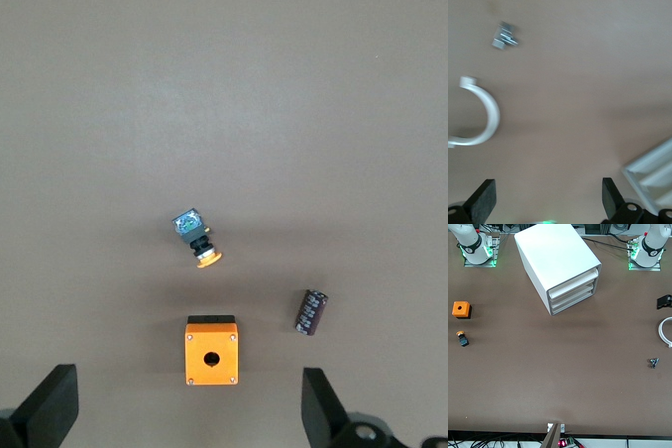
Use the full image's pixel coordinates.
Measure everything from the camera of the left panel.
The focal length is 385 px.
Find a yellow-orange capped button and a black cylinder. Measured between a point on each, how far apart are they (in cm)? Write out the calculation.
Yellow-orange capped button: at (198, 239), depth: about 53.0 cm
Black cylinder: at (311, 311), depth: about 55.4 cm
Offset in the image plane: about 19.3 cm
Depth offset = 55.4 - 53.0 = 2.4 cm
Distance = sqrt(offset in the image plane^2 + depth offset^2) = sqrt(19.3^2 + 2.4^2) = 19.4 cm
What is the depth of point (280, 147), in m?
0.534
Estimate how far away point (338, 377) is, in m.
0.601
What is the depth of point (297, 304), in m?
0.577
